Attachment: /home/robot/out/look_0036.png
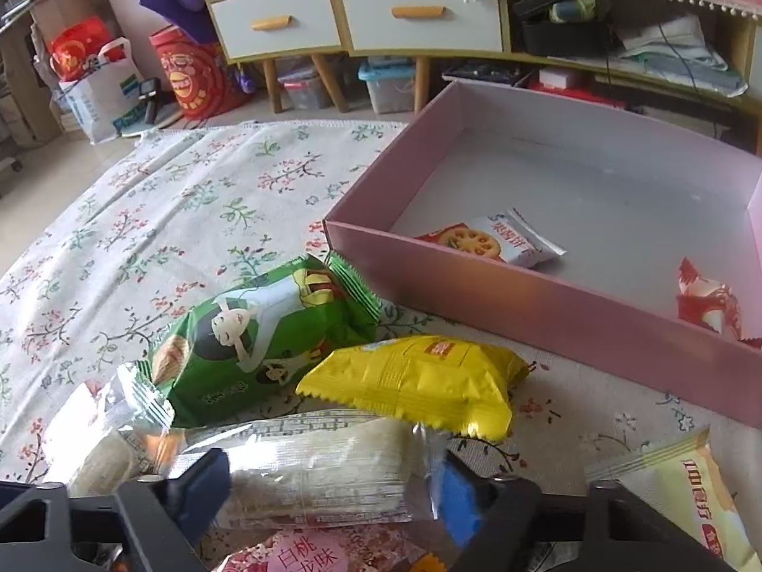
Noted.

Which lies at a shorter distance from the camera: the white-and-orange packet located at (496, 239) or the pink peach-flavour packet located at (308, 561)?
The pink peach-flavour packet.
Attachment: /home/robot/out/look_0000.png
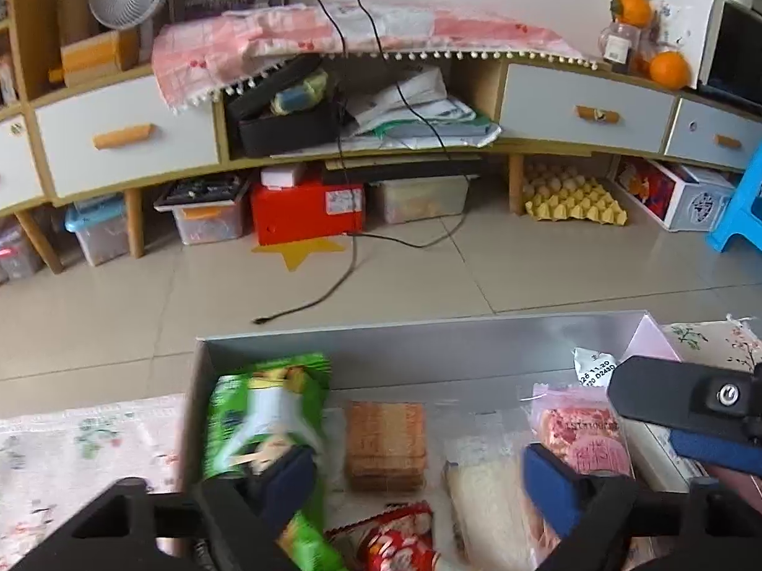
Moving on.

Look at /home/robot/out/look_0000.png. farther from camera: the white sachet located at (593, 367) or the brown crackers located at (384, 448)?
The white sachet.
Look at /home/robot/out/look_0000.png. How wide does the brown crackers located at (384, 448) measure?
1.4 inches.
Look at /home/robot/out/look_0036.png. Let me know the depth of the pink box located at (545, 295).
6.8 inches.
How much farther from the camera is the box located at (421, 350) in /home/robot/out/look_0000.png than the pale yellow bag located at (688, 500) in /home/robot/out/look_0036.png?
4.1 inches.
